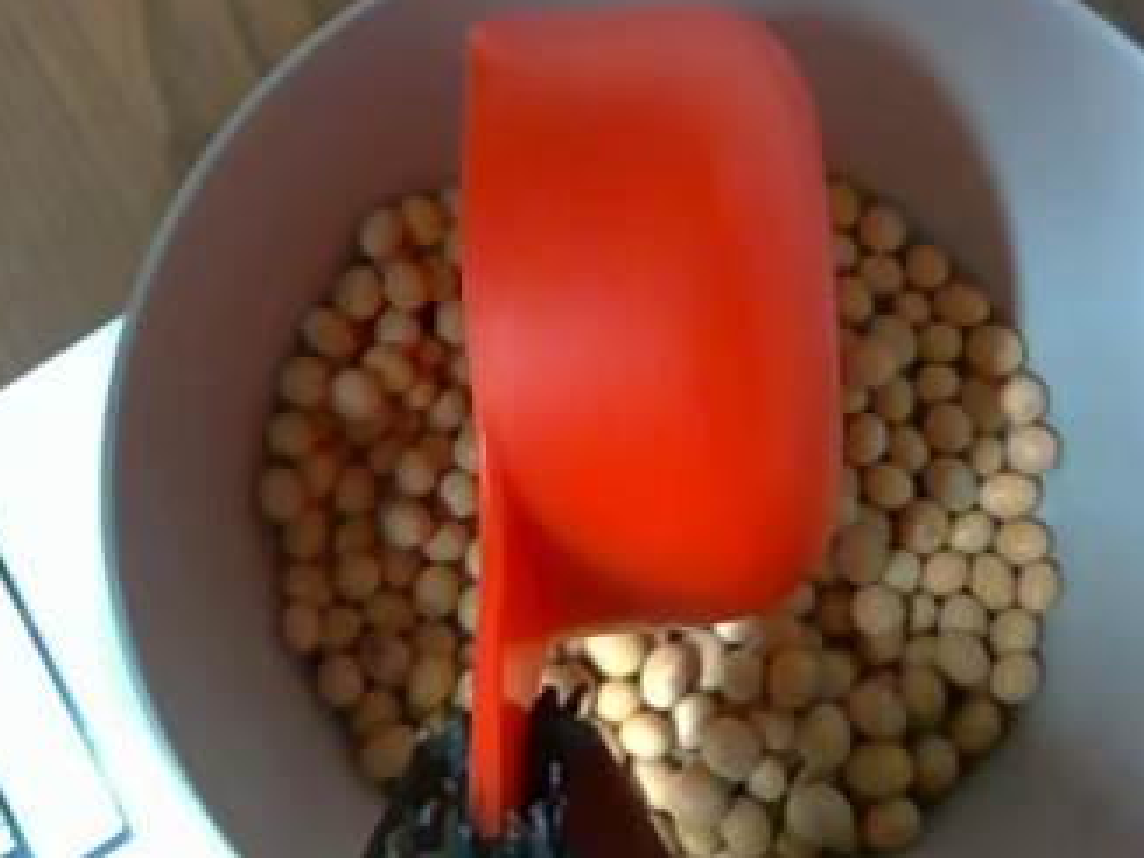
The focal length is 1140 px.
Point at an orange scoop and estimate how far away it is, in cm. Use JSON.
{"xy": [645, 180], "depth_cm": 9.5}
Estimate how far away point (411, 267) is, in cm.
14.6
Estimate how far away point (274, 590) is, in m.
0.139
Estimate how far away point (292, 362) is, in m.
0.143
